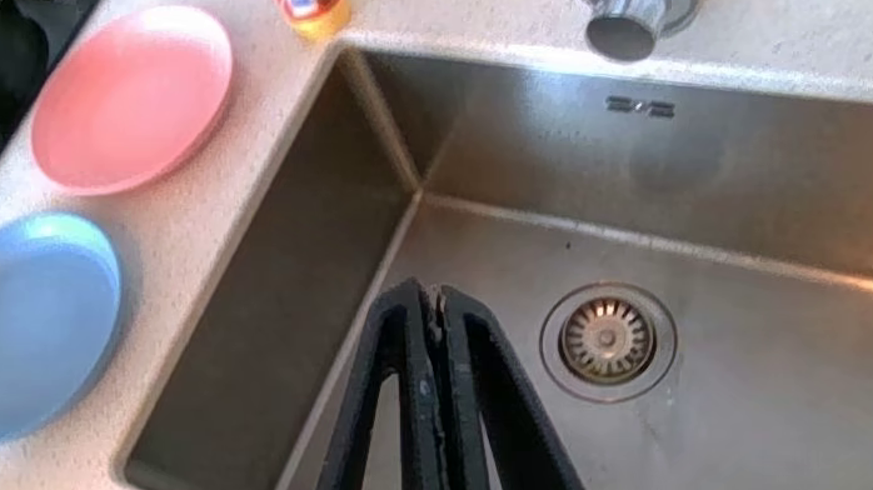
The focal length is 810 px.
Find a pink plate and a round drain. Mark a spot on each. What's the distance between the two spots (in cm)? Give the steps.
Pink plate: pixel (136, 89), depth ≈ 72.9 cm
Round drain: pixel (609, 324), depth ≈ 70.1 cm
Difference in the image plane ≈ 46.9 cm
Depth difference = 72.9 − 70.1 = 2.8 cm
Distance = √(difference in the image plane² + depth difference²) = √(46.9² + 2.8²) = 47.0 cm
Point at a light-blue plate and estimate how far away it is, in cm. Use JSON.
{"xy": [15, 333], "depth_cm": 64.9}
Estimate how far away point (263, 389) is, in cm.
68.7
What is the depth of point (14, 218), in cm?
70.3
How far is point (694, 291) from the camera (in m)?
0.686
